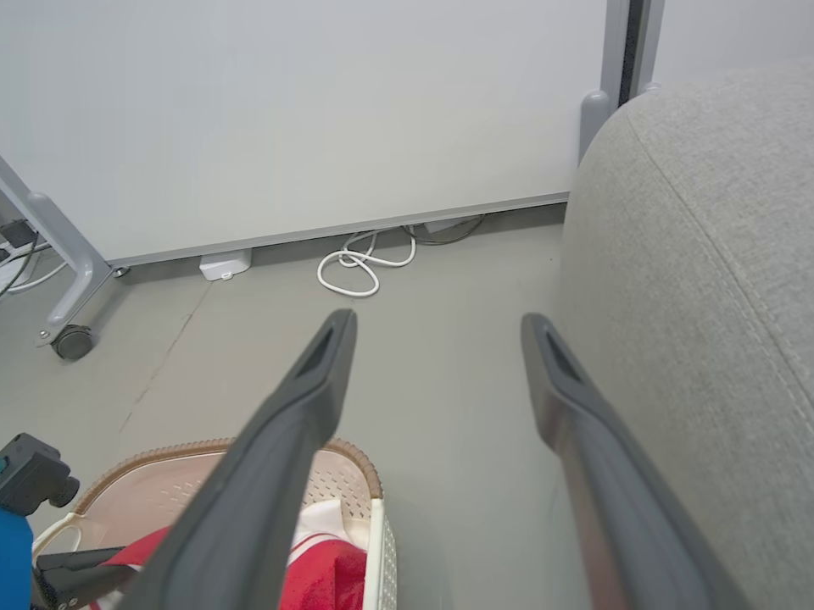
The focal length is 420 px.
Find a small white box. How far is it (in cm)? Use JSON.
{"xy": [220, 265], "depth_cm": 82.2}
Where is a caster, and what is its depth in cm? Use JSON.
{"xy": [73, 344], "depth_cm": 71.7}
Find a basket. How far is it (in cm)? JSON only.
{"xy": [136, 498], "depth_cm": 38.8}
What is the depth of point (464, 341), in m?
0.624
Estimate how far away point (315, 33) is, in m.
0.538
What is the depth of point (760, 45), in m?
0.549
